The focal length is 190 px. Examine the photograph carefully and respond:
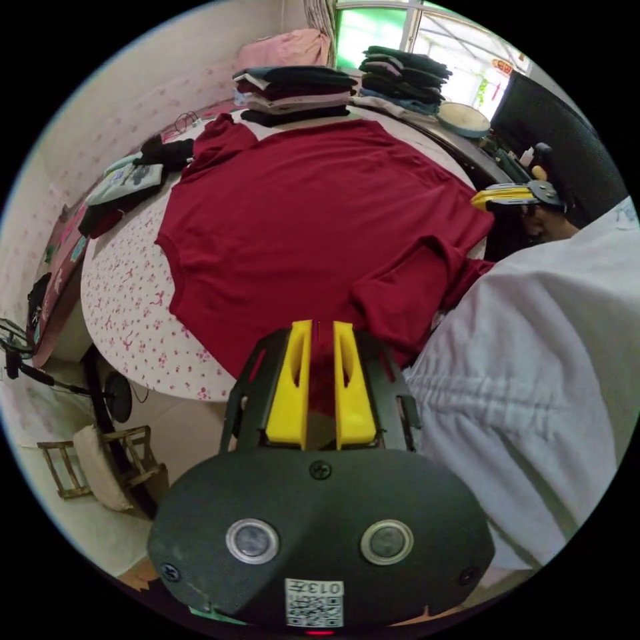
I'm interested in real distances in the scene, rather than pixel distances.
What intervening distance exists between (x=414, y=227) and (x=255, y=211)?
0.288m

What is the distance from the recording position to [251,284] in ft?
0.814

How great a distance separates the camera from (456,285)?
0.811 feet

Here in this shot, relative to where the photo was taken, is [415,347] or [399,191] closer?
[415,347]

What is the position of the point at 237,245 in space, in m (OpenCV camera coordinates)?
(-0.134, -0.124, 0.265)

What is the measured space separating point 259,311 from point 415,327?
0.659 feet

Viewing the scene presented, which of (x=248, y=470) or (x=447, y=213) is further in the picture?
(x=447, y=213)

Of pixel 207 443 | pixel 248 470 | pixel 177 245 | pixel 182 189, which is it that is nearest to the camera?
pixel 248 470

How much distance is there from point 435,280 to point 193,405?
381mm

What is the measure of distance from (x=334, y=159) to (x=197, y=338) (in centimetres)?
47.4

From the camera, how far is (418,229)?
0.959 ft

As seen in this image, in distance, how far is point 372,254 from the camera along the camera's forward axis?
27.1 cm

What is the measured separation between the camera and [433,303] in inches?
8.89

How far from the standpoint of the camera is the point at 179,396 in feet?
0.668

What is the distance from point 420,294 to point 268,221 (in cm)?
26.3

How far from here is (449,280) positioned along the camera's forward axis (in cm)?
23.6

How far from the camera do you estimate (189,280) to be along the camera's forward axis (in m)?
0.243

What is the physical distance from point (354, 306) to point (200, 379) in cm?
22.8

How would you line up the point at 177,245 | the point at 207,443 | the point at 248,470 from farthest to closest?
the point at 177,245
the point at 207,443
the point at 248,470

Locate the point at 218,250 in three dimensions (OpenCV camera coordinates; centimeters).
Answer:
(-16.7, -11.8, 26.1)

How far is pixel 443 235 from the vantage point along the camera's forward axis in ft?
0.968

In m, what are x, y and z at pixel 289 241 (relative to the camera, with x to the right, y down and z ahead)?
(-0.050, -0.128, 0.270)

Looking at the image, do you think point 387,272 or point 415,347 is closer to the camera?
point 415,347
